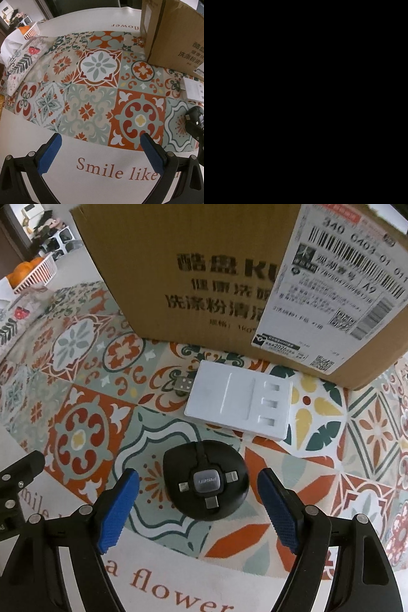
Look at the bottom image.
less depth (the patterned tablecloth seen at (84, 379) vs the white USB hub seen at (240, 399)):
the white USB hub
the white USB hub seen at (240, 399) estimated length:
3.4in
